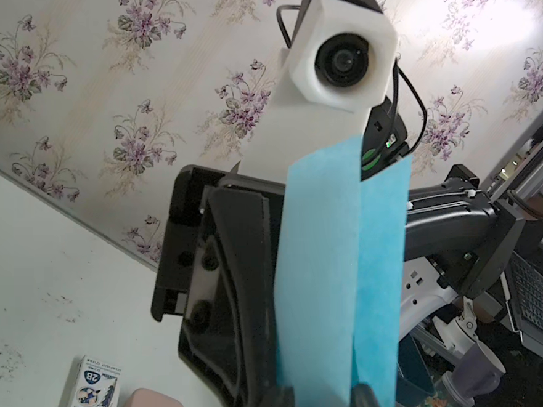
the spot at <428, 301> to the spot at <65, 186> dist (centimetres): 67.5
the spot at <428, 301> observed depth (centimetres): 48.9
closer to camera (the spot at <90, 100> vs the spot at <353, 82>): spot at <353, 82>
range to the spot at <69, 14> (centimetres): 71.6
range the spot at <90, 100> to the spot at <353, 82> (centimetres): 71.1
the spot at <128, 259> distance from viewpoint (centimetres): 74.5
